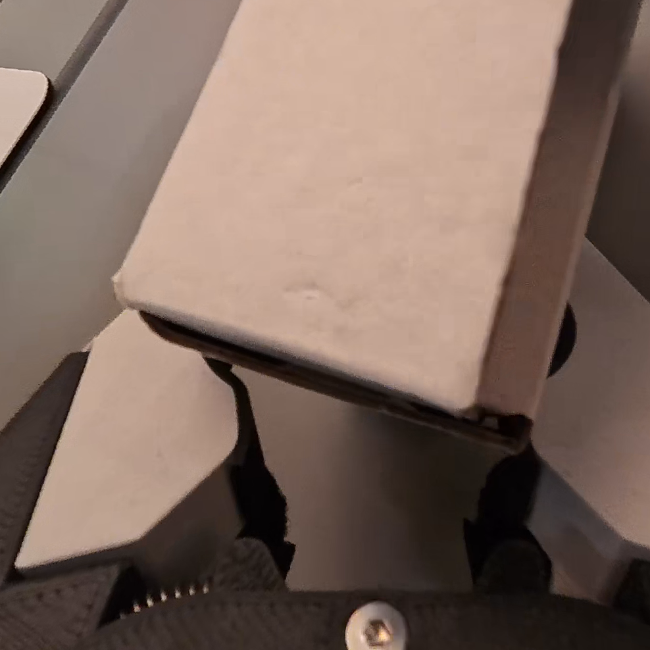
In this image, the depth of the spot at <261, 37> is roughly 69 mm.
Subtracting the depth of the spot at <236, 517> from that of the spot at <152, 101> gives 218 mm.
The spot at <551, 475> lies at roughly 68 mm from the camera.
